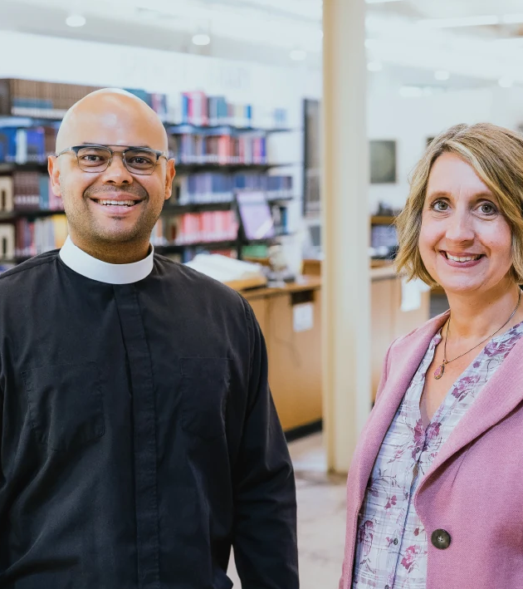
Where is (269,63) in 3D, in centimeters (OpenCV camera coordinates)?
(11, -309, 1369)

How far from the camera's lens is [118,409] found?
5.37 ft

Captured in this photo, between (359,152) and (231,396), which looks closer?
(231,396)

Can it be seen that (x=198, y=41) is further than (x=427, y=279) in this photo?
Yes

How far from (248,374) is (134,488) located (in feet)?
1.06

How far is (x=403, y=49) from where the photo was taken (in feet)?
40.2

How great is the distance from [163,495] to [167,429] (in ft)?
0.36

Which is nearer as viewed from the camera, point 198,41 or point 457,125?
point 457,125

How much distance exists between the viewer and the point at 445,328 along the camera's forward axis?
5.27ft

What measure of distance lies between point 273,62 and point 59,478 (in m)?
12.7

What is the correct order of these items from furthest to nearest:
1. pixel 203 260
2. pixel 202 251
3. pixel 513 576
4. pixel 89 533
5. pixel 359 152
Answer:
pixel 202 251 → pixel 203 260 → pixel 359 152 → pixel 89 533 → pixel 513 576

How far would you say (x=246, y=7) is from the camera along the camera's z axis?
39.1ft

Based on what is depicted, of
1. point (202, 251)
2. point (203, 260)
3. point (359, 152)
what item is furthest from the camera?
point (202, 251)

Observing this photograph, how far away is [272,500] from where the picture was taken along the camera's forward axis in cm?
184

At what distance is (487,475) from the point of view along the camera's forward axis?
4.39 ft

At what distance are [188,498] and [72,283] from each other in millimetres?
408

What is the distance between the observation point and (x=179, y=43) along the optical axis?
1185 cm

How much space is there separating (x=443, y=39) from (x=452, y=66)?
104 inches

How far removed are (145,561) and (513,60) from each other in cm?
1471

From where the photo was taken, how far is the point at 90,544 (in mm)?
1593

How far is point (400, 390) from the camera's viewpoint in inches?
61.0

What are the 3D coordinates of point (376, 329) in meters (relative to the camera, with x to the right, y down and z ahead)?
(0.80, 0.24, 7.06)

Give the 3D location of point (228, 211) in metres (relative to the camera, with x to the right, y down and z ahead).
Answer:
(-0.35, -0.89, 10.92)
